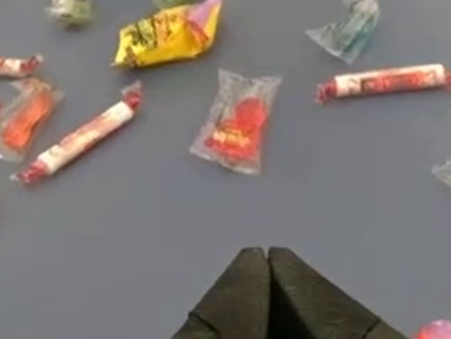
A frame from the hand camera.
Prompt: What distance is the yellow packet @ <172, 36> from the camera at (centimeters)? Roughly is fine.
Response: 37 cm

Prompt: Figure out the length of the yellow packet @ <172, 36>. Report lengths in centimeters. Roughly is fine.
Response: 7 cm

